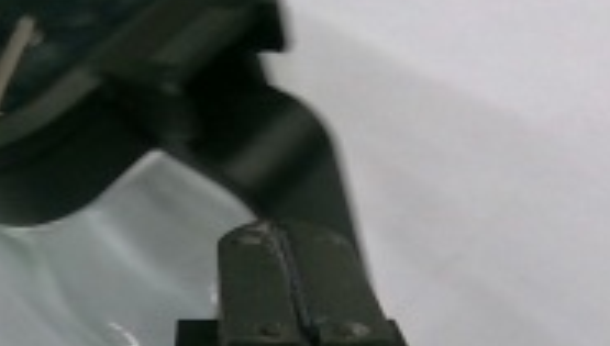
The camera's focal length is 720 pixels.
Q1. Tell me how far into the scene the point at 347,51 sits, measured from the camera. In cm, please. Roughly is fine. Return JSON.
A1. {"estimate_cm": 24}

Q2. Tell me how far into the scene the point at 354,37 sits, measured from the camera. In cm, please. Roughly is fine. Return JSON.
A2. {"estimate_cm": 24}

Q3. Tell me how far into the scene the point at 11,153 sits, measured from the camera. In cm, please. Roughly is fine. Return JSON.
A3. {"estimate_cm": 10}

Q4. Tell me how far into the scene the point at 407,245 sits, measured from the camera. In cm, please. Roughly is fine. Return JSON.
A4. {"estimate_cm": 19}

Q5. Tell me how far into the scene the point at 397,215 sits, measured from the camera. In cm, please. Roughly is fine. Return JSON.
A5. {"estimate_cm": 19}

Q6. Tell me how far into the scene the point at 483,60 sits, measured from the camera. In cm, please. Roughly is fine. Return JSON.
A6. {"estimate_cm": 22}

